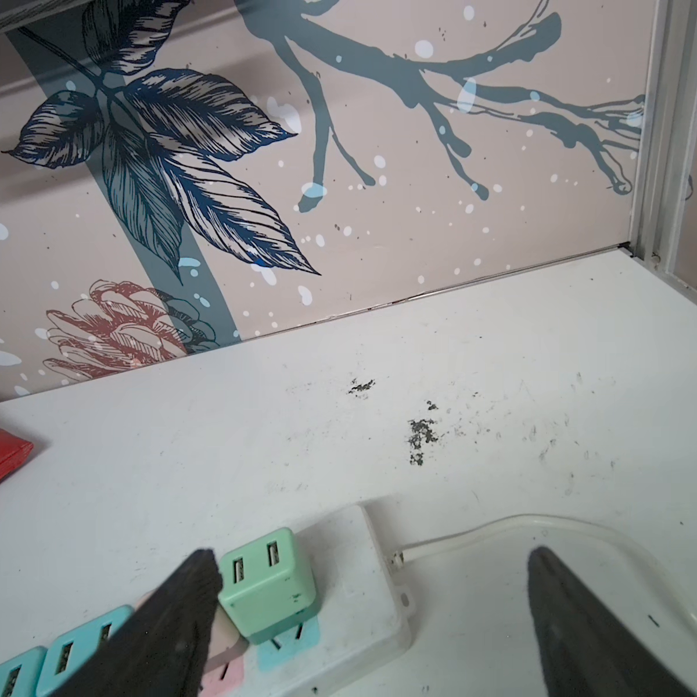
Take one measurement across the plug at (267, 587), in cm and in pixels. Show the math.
Actual size ≈ 4.9 cm
Edge pixels: (246, 544), (288, 629)
Size in pixels = √((288 - 246)² + (629 - 544)²) = 95 px
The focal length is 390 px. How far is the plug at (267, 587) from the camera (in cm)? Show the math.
Depth = focal length · actual size / size in pixels = 390 · 4.9 / 95 = 20.1 cm
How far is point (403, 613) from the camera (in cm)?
21.1
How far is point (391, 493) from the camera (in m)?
0.300
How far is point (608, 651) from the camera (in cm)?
6.3
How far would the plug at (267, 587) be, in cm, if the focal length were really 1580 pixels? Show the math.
Depth = focal length · actual size / size in pixels = 1580 · 4.9 / 95 = 81.5 cm
